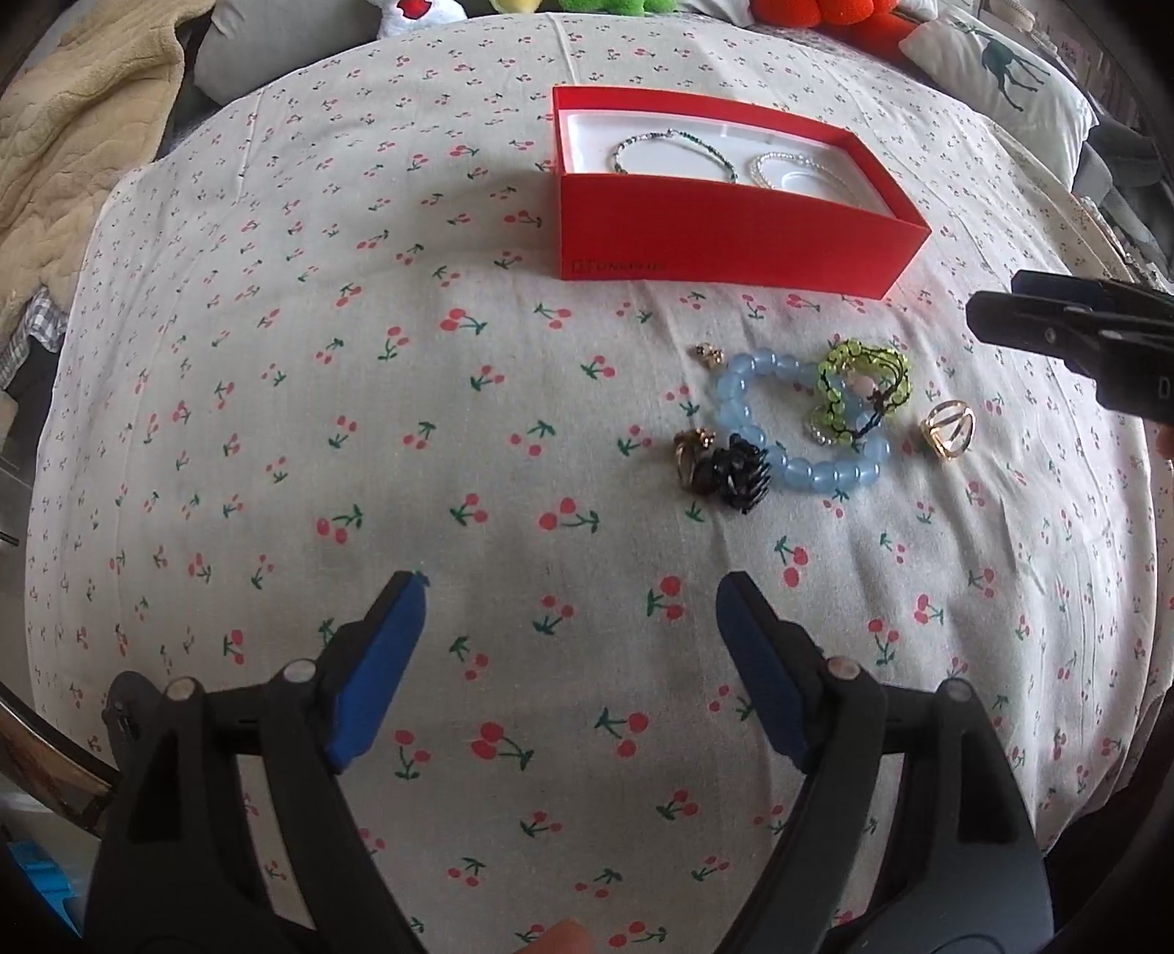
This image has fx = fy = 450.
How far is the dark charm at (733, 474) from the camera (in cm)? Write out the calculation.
True span ≈ 2.0 cm
Opposite edges: (722, 499), (748, 443)
Span in the image = √((748 − 722)² + (499 − 443)²) = 62 px
Depth = focal length × true span / span in the image = 450 × 2.0 / 62 = 14.5 cm
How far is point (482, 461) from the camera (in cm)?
14.8
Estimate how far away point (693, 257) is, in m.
0.172
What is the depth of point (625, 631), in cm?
12.8
